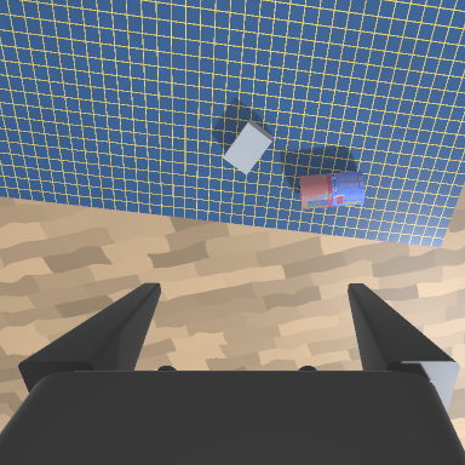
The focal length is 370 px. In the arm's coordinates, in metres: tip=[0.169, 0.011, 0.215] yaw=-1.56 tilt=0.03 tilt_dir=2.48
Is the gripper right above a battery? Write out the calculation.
Battery: pixel (332, 189)
Spot straight below the gripper: (273, 143)
Error right in the image ≈ 0.057 m
Error up in the image ≈ -0.035 m
Image right, in the arm's axes = (cos(yaw), sin(yaw)) = (cos(-1.56), sin(-1.56)) = (0.011, -1.000)
Image up, in the arm's axes = (-sin(yaw), cos(yaw)) = (1.000, 0.011)
Move = error right × image right + error up × image up = 0.057 × (0.011, -1.000) + (-0.035) × (1.000, 0.011) = (-0.034, -0.057) m
New position = tip + move = (0.169, 0.011) + (-0.034, -0.057) = (0.135, -0.046) m
Distance to move = √((-0.034)² + (-0.057)²) = 0.066 m
Lined up (within 0.02 m)? 0.066 ≥ 0.02, so no
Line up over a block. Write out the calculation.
Block: pixel (248, 147)
Spot straight below the gripper: (273, 143)
Error right in the image ≈ -0.022 m
Error up in the image ≈ 0.001 m
Image right, in the arm's axes = (cos(yaw), sin(yaw)) = (cos(-1.56), sin(-1.56)) = (0.011, -1.000)
Image up, in the arm's axes = (-sin(yaw), cos(yaw)) = (1.000, 0.011)
Move = error right × image right + error up × image up = -0.022 × (0.011, -1.000) + 0.001 × (1.000, 0.011) = (0.001, 0.022) m
New position = tip + move = (0.169, 0.011) + (0.001, 0.022) = (0.170, 0.033) m
Distance to move = √(0.001² + 0.022²) = 0.022 m
Lined up before moving (within 0.02 m)? 0.022 ≥ 0.02, so no
